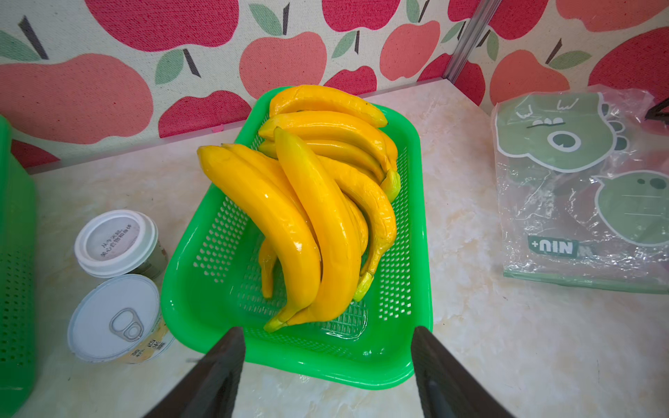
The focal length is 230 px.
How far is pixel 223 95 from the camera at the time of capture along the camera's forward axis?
1.477 feet

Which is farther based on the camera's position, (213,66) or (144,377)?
(213,66)

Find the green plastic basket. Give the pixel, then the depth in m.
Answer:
(422, 253), 0.272 m

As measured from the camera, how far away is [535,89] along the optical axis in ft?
1.866

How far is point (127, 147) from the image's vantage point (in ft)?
1.419

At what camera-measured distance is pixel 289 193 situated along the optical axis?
0.701ft

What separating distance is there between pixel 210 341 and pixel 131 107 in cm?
39.8

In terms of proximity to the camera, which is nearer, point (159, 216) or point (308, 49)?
point (159, 216)

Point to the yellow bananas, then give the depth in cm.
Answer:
(290,217), 19.4 cm

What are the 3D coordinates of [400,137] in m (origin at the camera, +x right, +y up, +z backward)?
(0.116, 0.106, -0.391)

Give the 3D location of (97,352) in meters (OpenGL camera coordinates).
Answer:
(-0.213, -0.126, -0.213)

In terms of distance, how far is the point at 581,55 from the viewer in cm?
48.7

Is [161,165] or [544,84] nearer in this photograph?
[161,165]

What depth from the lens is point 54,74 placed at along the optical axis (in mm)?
319

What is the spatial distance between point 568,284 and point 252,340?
0.480 m

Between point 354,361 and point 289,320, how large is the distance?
0.230 feet

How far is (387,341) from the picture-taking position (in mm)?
250

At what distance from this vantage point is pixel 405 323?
24.4 centimetres

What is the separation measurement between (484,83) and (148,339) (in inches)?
34.51
